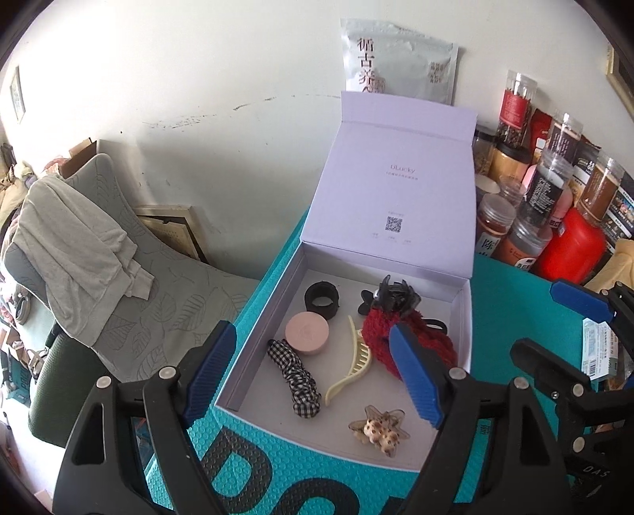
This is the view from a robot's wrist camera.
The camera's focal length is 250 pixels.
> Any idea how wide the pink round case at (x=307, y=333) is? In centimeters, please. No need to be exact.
5 cm
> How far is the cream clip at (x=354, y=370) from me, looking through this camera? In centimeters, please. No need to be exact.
25 cm
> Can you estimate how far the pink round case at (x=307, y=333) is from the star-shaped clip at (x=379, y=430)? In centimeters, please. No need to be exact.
14 cm
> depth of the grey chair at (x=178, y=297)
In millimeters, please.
674 mm
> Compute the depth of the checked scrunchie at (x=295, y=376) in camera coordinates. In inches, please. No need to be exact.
9 in
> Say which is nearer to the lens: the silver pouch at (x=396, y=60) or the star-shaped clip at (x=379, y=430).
The star-shaped clip
